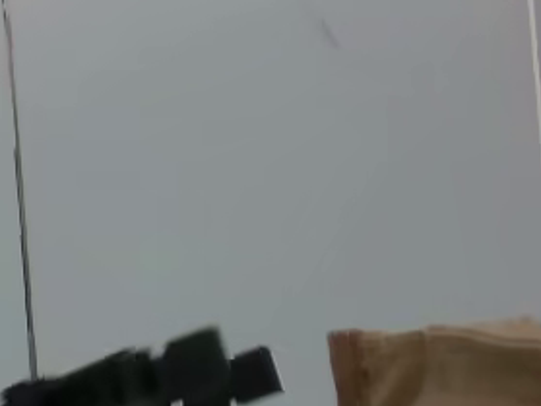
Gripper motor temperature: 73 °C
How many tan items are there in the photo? Just one
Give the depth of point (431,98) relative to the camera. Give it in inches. 35.1 inches
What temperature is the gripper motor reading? The gripper motor is reading 73 °C.
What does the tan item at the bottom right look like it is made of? Fabric or cloth
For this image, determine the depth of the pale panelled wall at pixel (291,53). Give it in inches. 34.0 inches
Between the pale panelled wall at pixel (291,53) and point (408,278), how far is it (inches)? 7.3 inches
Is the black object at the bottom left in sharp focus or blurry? The black object is blurry.
